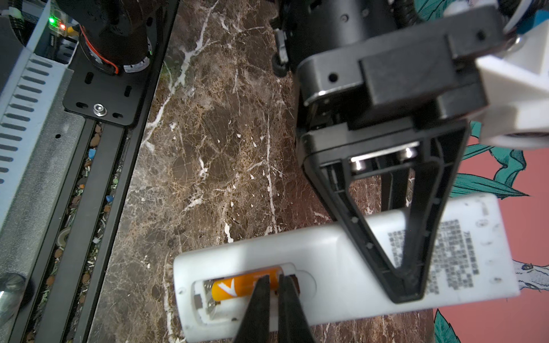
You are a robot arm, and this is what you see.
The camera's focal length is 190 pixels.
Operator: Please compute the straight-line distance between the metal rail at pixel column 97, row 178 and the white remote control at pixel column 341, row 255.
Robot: Between the metal rail at pixel column 97, row 178 and the white remote control at pixel column 341, row 255, the distance is 11.2 inches.
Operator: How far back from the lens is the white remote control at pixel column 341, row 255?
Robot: From the lens, the white remote control at pixel column 341, row 255 is about 4.0 inches away.
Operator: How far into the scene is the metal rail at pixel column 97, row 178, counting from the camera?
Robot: From the viewpoint of this photo, the metal rail at pixel column 97, row 178 is 9.2 inches away.
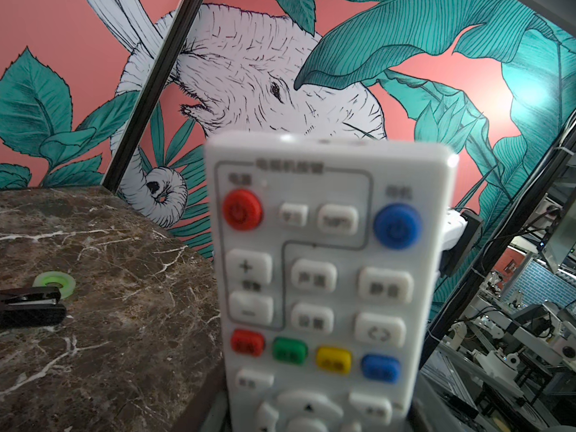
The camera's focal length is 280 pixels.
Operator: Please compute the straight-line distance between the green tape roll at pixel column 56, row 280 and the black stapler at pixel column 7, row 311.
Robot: Between the green tape roll at pixel column 56, row 280 and the black stapler at pixel column 7, row 311, the distance is 4.0 inches.
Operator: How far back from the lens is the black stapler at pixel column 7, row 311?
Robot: From the lens, the black stapler at pixel column 7, row 311 is about 15.7 inches away.
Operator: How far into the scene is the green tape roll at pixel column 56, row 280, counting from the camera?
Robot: From the viewpoint of this photo, the green tape roll at pixel column 56, row 280 is 19.6 inches away.
